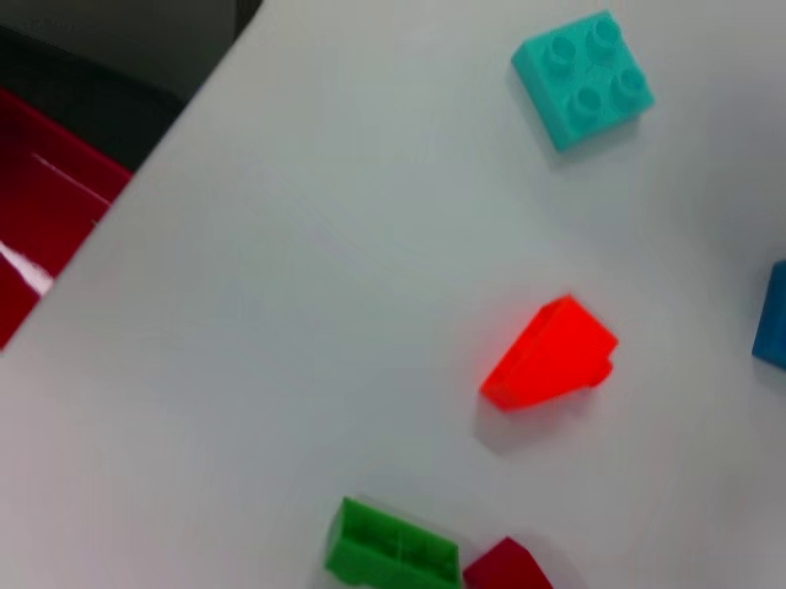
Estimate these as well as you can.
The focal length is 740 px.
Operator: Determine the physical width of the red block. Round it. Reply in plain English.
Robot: 2 cm or so.
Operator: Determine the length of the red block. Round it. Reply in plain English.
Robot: It's 3 cm long.
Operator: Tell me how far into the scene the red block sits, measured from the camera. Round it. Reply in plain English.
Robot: About 19 cm.
